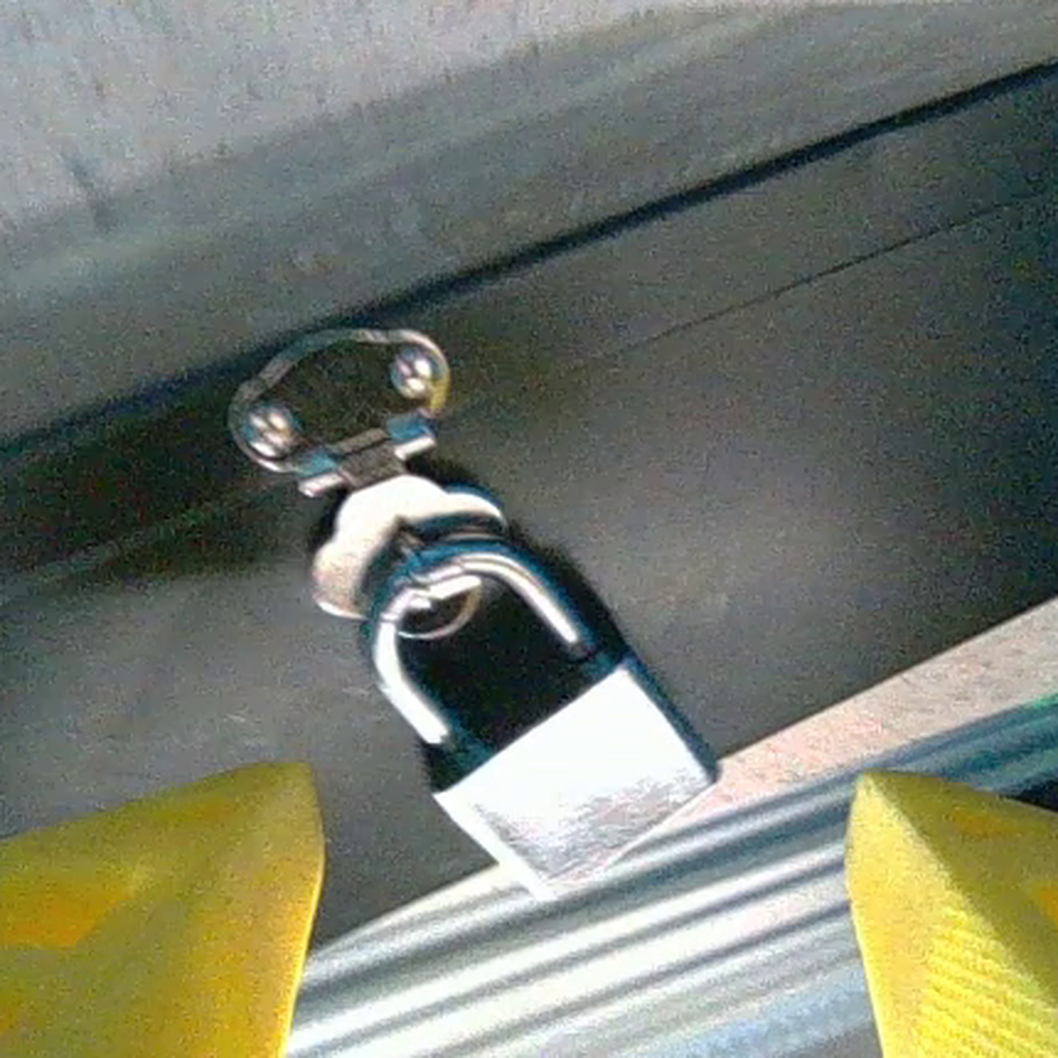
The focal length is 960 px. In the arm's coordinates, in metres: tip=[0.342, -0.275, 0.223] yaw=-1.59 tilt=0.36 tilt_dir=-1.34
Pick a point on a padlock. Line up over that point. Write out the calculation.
Padlock: at (554, 800)
Where the gripper would land: (504, 666)
Error right in the picture: about 0.003 m
Error up in the picture: about -0.017 m
Picture right, in the arm's axes = (cos(yaw), sin(yaw)) = (cos(-1.59), sin(-1.59)) = (-0.019, -1.000)
Picture up, in the arm's axes = (-sin(yaw), cos(yaw)) = (1.000, -0.019)
Move = error right * picture right + error up * picture up = 0.003 * (-0.019, -1.000) + (-0.017) * (1.000, -0.019) = (-0.017, -0.003) m
Goal = tip + move = (0.342, -0.275) + (-0.017, -0.003) = (0.325, -0.278) m
Length of the move = sqrt((-0.017)^2 + (-0.003)^2) = 0.017 m
Lined up to begin with (within 0.02 m)? 0.017 < 0.02, so yes
